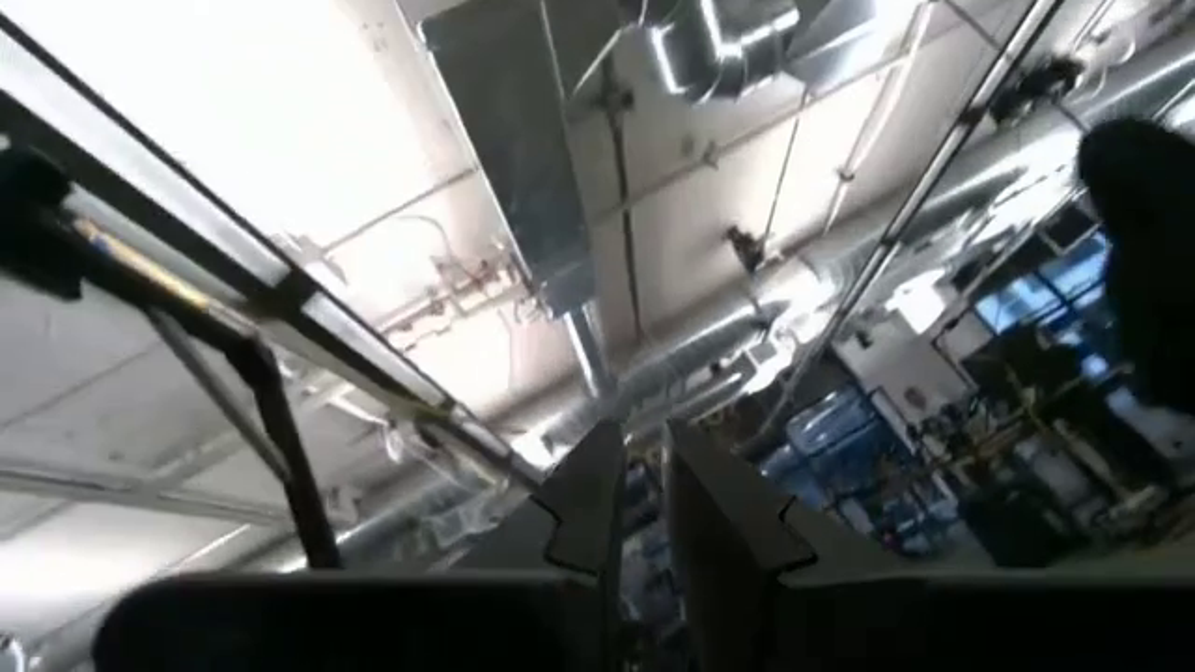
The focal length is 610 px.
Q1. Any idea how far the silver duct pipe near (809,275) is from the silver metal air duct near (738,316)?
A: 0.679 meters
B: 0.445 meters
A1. A

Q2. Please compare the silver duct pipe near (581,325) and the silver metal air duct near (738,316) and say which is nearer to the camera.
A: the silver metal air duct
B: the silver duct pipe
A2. B

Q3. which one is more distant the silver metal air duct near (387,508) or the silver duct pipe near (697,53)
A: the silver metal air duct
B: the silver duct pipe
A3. A

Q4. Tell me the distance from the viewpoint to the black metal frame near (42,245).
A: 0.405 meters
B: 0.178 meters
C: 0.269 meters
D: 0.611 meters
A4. D

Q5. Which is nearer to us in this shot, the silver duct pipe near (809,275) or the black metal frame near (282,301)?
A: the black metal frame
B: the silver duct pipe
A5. A

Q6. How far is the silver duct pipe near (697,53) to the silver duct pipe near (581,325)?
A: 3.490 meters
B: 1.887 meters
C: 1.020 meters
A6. B

